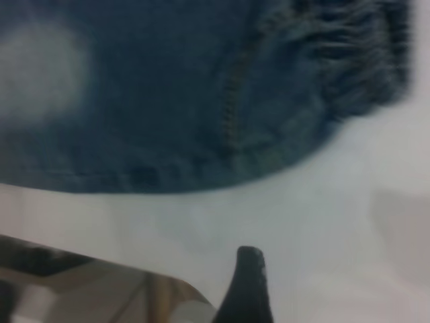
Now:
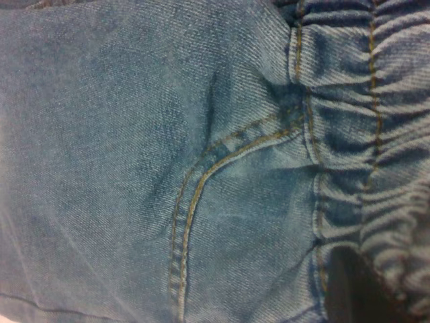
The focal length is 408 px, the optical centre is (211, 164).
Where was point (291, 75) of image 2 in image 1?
out of view
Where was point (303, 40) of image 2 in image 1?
out of view
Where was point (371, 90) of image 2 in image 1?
out of view
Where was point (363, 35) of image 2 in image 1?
out of view
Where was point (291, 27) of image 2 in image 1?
out of view
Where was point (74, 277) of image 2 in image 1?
[153, 147]
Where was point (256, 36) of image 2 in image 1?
out of view
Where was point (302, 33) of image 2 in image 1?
out of view
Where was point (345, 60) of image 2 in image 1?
out of view
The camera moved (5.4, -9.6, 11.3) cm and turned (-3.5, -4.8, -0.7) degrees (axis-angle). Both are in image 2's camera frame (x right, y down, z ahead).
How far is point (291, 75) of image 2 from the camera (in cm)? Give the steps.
In image 1: out of view, so can't triangulate
Depth ~ 13.4 cm
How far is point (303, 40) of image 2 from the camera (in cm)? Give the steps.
In image 1: out of view, so can't triangulate
Depth ~ 12.9 cm
